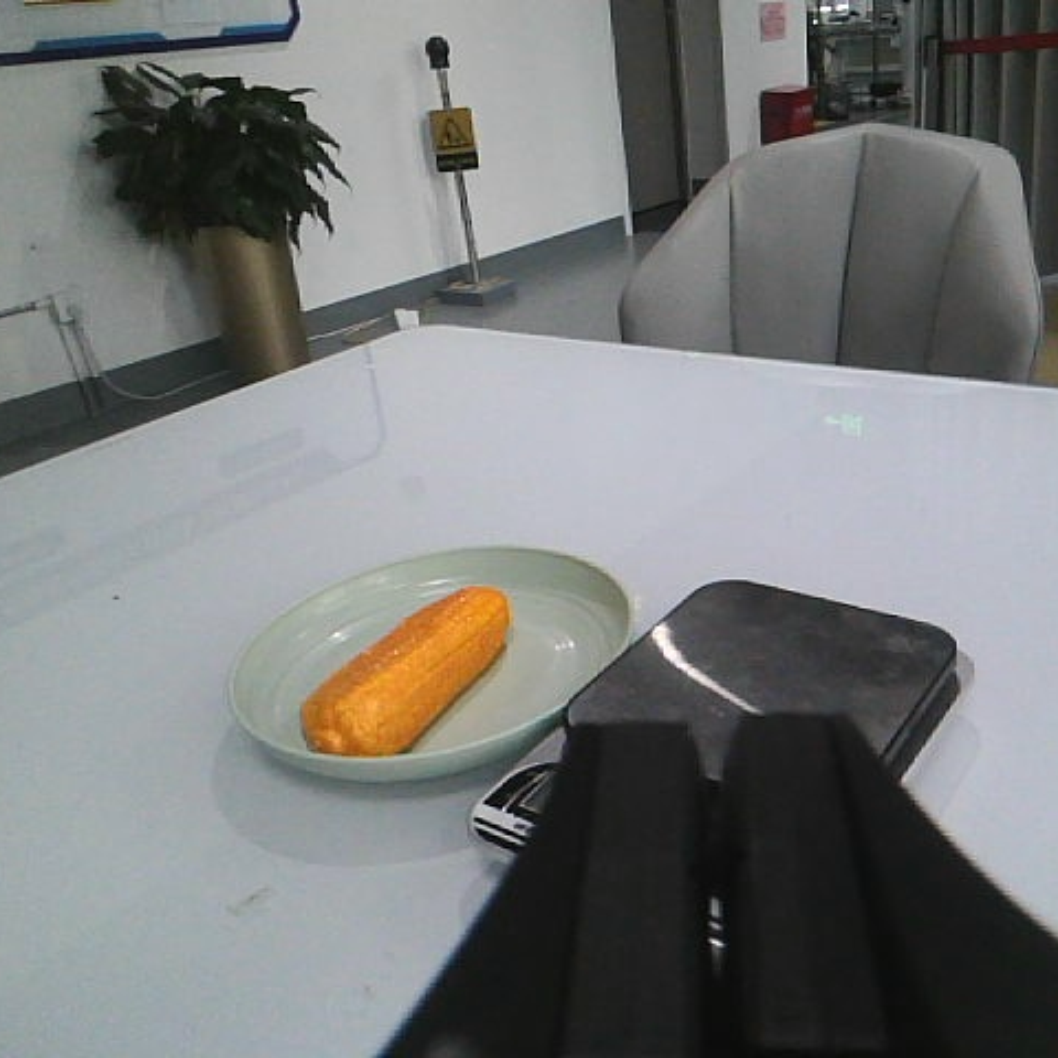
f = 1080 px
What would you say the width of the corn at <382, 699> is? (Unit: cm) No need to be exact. about 4 centimetres
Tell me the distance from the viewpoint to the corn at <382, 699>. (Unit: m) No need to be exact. about 0.48 metres
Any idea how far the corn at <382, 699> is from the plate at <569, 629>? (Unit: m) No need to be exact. about 0.12 metres
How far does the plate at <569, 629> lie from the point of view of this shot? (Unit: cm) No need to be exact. about 58 centimetres
